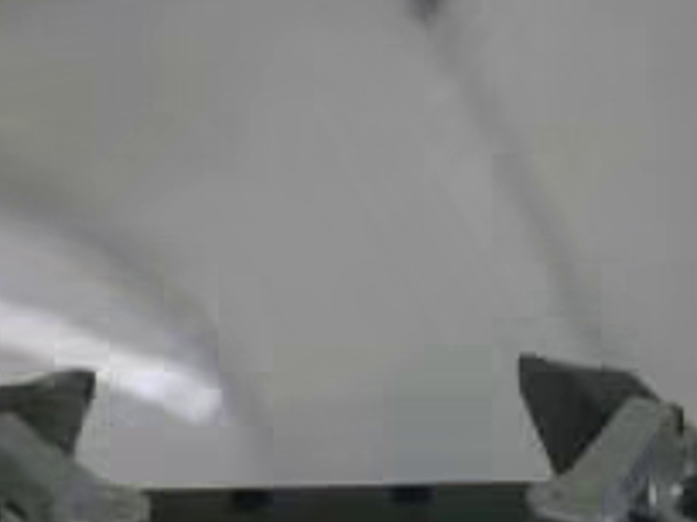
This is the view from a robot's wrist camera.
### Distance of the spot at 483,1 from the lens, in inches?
21.5 inches

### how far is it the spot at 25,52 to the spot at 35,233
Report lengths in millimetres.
96 millimetres

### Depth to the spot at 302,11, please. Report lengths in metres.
0.493 metres

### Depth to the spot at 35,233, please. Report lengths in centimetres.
36.3 centimetres

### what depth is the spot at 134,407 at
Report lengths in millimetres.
362 millimetres

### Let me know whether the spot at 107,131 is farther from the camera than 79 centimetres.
nope

